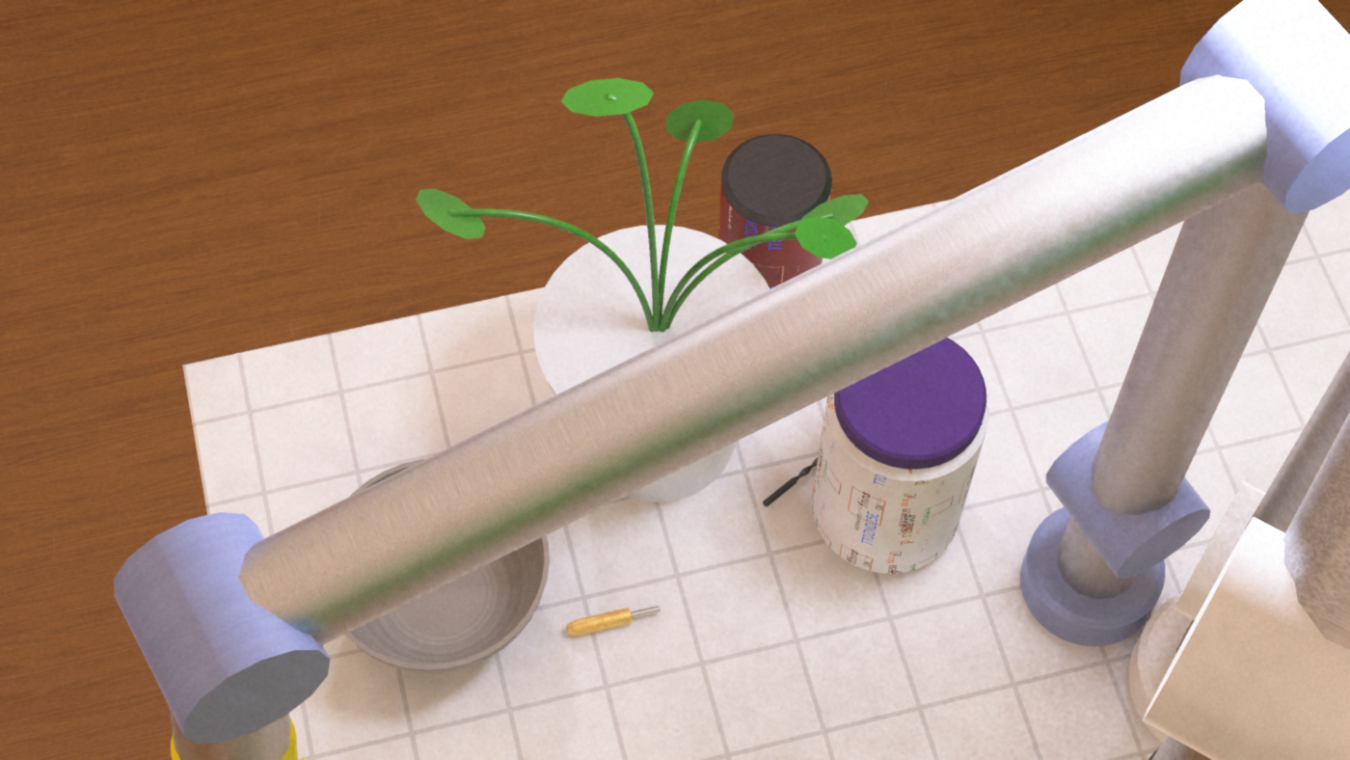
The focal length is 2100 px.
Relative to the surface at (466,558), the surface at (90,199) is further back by 161 cm.
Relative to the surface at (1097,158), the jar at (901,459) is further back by 32 cm.
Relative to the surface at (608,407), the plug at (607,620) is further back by 43 cm.
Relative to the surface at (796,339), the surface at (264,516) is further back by 47 cm.
